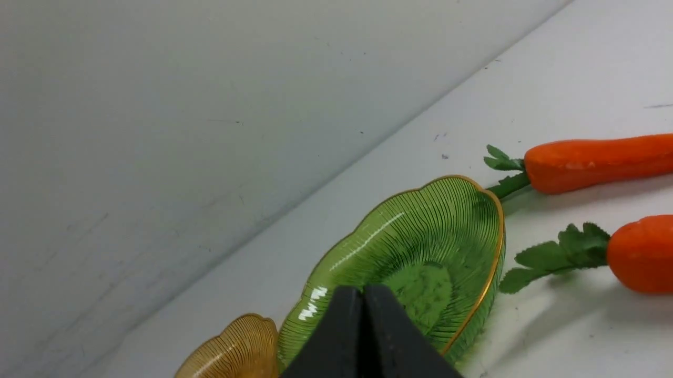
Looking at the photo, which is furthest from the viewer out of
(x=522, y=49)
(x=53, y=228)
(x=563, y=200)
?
(x=53, y=228)

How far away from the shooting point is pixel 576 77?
20.51 inches

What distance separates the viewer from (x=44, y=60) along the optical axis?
70.6 centimetres

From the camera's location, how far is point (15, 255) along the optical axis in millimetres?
882

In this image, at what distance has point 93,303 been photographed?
3.172 ft

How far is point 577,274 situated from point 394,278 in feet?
0.610

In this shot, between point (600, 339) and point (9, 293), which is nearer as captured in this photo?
point (600, 339)

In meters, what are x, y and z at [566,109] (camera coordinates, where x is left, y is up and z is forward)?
(-0.226, 0.091, 0.494)

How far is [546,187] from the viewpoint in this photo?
0.405 metres

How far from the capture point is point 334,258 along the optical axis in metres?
0.515

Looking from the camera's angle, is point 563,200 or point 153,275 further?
point 153,275

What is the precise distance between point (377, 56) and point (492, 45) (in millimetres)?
176

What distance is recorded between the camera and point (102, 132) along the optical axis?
0.772 metres

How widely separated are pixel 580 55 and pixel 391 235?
0.989 feet

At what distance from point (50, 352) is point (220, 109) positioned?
2.235 ft

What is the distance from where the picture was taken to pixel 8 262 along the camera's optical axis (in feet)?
2.911

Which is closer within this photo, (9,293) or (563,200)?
(563,200)

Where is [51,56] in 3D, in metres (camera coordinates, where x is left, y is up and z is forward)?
(0.435, 0.208, 0.705)

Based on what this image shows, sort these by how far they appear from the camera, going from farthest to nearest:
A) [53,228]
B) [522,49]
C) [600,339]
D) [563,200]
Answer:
[53,228] → [522,49] → [563,200] → [600,339]

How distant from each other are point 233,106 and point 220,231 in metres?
0.259

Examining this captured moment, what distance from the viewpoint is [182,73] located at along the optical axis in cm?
73.3

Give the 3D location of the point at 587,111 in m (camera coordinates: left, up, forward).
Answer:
(-0.234, 0.084, 0.465)

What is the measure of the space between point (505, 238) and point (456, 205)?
9.9cm
